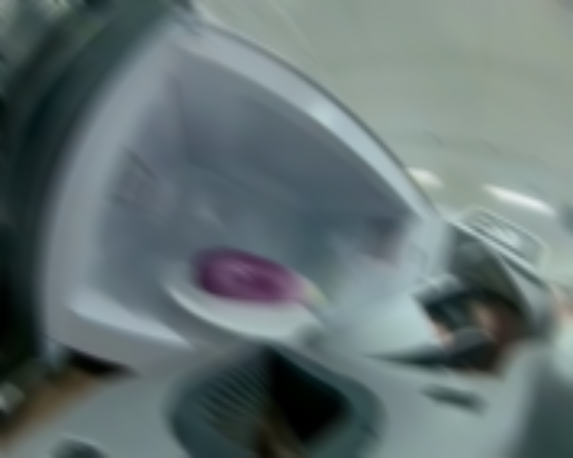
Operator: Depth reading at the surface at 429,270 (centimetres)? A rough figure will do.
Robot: 19 cm
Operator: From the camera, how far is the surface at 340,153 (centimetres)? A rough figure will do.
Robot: 15 cm
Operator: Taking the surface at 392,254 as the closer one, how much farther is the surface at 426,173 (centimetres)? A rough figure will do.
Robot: 233 cm
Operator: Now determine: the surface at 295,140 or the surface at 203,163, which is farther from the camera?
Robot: the surface at 203,163
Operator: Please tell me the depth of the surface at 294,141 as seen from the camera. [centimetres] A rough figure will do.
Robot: 16 cm
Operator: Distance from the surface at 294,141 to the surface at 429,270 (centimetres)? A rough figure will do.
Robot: 22 cm
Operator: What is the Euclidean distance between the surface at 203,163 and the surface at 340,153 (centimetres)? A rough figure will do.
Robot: 24 cm
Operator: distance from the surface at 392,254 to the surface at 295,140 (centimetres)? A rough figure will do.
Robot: 17 cm
